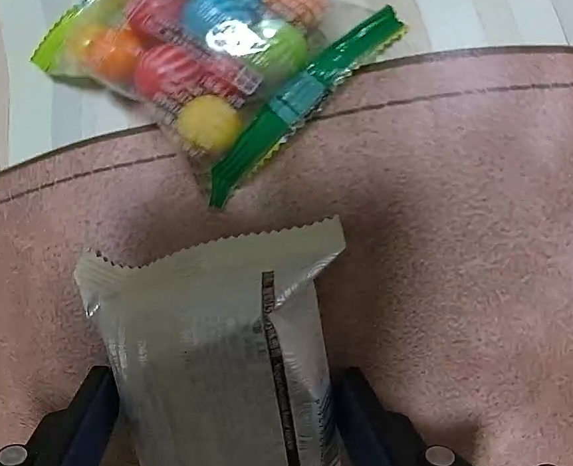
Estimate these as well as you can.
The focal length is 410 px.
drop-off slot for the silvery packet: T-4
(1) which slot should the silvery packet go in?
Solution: The silvery packet should go in slot T-4.
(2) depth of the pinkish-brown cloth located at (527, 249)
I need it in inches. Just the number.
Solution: 4
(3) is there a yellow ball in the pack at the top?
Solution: yes, there is
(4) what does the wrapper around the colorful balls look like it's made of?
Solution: clear plastic film
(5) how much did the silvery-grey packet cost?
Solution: can't tell from the photo
